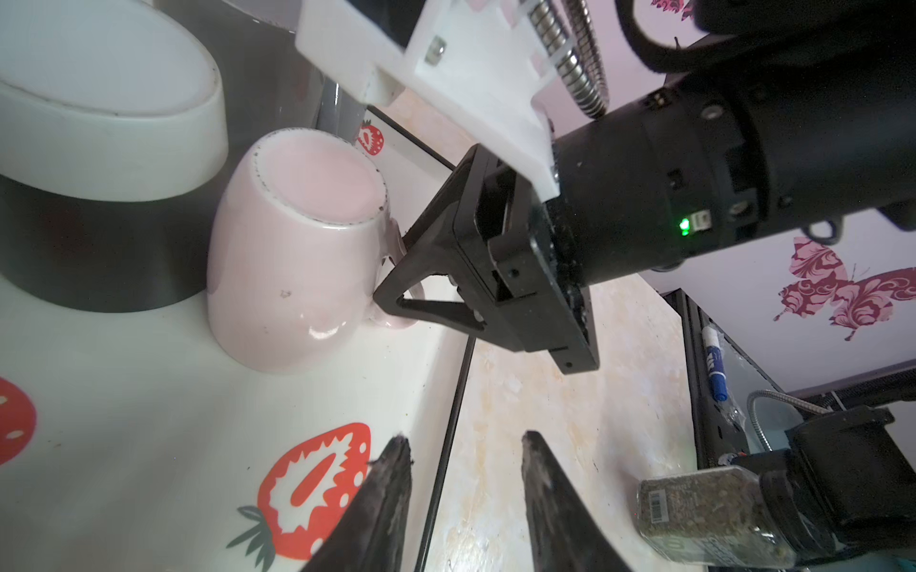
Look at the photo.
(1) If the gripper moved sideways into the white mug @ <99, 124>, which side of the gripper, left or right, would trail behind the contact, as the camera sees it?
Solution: right
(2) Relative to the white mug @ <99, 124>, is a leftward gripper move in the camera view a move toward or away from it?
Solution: toward
